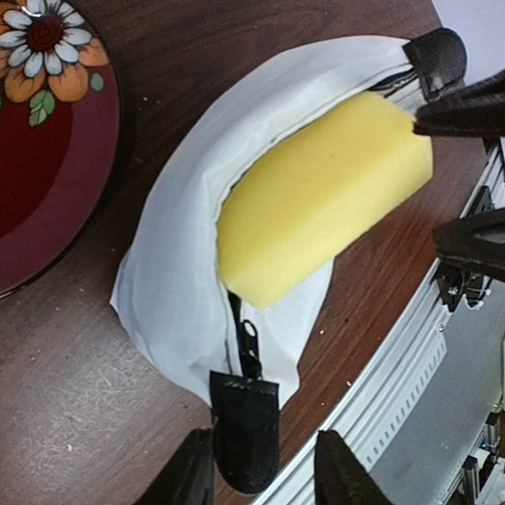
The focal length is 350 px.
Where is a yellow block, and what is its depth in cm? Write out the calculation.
Pixel: (334, 178)
Endpoints: (276, 146), (350, 242)
Size in pixels = √((350 - 276)² + (242 - 146)²) = 121 px
Real size ≈ 4.1 cm
Depth = focal length × real size / size in pixels = 350 × 4.1 / 121 = 11.9 cm
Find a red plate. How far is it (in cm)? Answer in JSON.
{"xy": [16, 88], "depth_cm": 12.6}
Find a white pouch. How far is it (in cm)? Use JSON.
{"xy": [170, 304], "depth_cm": 10.5}
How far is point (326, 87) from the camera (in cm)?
11.2
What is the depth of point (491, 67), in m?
0.380
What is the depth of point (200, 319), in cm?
10.3
